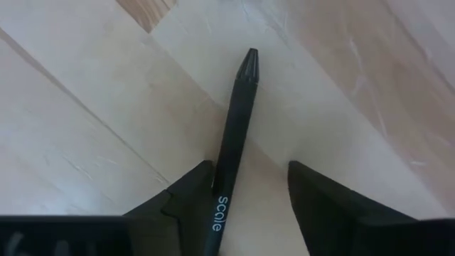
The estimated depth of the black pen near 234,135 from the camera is 87 millimeters.
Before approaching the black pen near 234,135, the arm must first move 8 millimeters to the left and 23 millimeters up.
